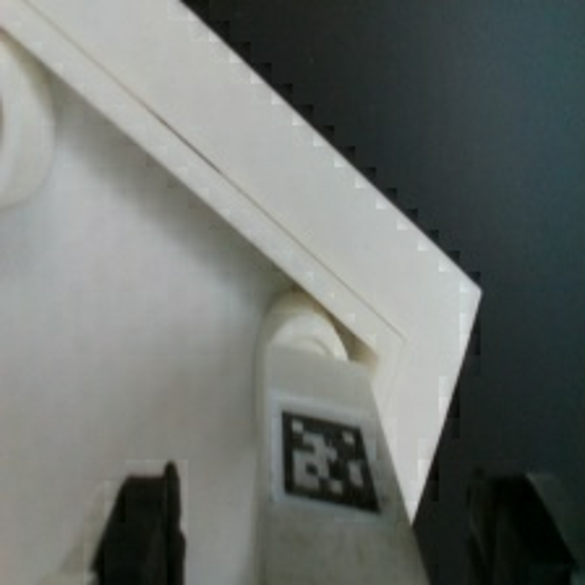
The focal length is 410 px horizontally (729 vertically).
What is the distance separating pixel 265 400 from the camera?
10.4cm

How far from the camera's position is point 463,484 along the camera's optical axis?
0.176 meters

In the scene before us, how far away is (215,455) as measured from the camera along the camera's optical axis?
0.159 meters

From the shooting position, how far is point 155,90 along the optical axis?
0.394 ft

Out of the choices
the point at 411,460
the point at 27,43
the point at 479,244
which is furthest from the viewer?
the point at 479,244

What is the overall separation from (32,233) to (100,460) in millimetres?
52

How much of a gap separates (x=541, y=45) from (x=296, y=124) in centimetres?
10.7

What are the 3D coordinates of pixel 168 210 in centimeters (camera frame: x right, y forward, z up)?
(-4.6, 14.9, 1.6)

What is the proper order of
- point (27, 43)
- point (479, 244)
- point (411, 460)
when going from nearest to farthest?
point (27, 43) → point (411, 460) → point (479, 244)

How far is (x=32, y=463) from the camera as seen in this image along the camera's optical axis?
153 millimetres

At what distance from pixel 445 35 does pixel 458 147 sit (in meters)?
0.025

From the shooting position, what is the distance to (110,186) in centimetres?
14.6

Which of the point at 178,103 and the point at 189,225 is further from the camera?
the point at 189,225

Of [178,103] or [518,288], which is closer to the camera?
[178,103]

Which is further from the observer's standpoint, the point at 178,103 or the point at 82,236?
the point at 82,236

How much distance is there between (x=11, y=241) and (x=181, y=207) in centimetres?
5.9

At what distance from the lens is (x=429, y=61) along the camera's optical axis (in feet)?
0.519

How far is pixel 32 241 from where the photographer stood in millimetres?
145

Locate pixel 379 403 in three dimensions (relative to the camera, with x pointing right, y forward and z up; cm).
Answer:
(2.8, 13.8, -2.2)

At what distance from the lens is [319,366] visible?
118mm

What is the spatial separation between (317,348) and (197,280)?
49 mm

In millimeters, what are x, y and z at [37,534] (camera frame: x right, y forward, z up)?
(-97, 155, -52)

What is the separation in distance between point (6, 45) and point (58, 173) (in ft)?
0.112
